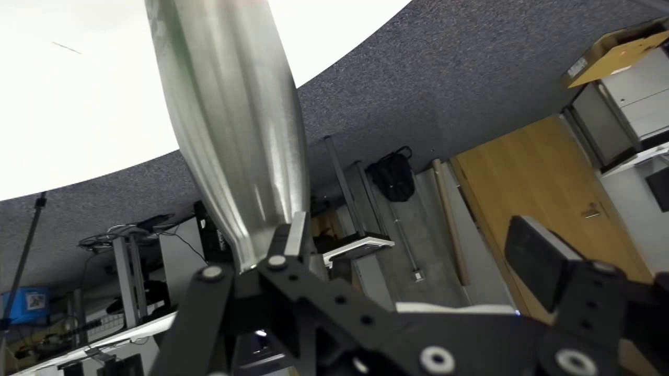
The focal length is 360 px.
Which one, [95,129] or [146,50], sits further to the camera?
[95,129]

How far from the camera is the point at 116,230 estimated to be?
2.563 metres

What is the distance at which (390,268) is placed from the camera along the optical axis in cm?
321.3

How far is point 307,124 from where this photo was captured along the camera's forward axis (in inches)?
79.97

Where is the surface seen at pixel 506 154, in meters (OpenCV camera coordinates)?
(1.699, -0.319, 3.434)

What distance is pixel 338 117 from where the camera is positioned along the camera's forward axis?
2086mm

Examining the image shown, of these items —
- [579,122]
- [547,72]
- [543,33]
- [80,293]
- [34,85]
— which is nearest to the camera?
[34,85]

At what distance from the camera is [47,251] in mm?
2524

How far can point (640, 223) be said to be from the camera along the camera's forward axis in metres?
3.097

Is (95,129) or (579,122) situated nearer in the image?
(95,129)

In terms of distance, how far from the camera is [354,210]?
7.060 feet

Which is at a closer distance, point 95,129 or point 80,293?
point 95,129

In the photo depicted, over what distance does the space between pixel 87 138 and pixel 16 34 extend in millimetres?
151

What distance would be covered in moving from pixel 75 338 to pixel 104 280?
0.565m

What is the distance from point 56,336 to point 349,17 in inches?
164.15

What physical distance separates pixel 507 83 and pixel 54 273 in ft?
12.582

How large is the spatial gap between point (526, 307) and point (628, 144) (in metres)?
1.562

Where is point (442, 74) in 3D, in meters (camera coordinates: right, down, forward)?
(0.640, -0.634, 2.012)

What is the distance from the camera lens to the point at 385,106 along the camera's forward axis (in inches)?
84.70

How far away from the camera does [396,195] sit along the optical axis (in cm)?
316.5

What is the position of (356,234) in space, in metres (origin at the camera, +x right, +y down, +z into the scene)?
(0.161, 0.274, 2.093)

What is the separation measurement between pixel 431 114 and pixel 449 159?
1273 millimetres

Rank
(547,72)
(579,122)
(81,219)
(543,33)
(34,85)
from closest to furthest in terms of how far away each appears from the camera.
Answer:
(34,85)
(543,33)
(81,219)
(547,72)
(579,122)
